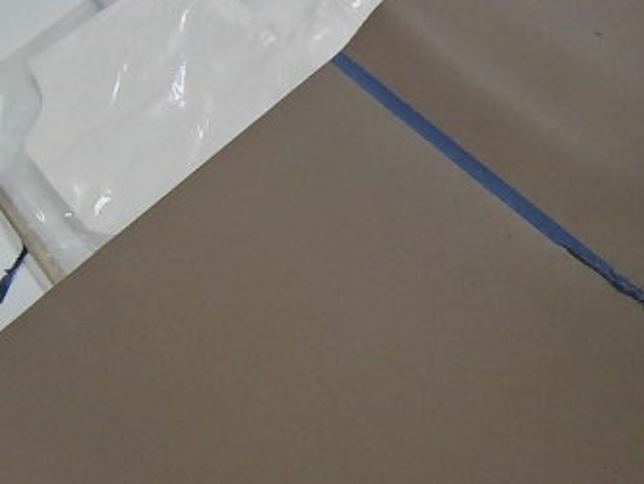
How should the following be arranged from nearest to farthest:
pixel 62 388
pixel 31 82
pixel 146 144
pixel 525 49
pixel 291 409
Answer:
pixel 291 409 → pixel 62 388 → pixel 525 49 → pixel 146 144 → pixel 31 82

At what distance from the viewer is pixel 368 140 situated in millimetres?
554

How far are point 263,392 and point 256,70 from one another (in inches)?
12.74

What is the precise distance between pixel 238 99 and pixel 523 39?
0.25m

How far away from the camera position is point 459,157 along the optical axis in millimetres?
534

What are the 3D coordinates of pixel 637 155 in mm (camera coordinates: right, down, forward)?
(182, -50, 510)

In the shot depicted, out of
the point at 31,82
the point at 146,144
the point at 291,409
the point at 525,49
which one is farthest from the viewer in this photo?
the point at 31,82

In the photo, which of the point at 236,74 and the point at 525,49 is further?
the point at 236,74

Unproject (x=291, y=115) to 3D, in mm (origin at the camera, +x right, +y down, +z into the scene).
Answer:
(-19, -80, 574)

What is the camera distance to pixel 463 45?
0.57 metres

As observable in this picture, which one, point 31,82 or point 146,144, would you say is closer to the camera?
point 146,144

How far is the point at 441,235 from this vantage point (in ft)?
1.69

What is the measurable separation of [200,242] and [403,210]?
0.12 metres

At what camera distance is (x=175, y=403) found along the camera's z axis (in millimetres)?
503

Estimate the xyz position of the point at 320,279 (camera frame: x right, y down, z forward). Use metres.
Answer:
(-0.001, 0.022, 0.518)

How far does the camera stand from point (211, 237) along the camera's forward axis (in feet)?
1.79

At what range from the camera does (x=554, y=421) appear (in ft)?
1.48

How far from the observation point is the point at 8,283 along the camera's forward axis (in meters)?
0.69

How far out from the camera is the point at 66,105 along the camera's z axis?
2.473ft

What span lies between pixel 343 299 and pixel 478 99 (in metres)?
0.15

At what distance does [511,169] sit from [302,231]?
0.13 meters

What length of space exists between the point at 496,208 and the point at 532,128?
0.188 feet
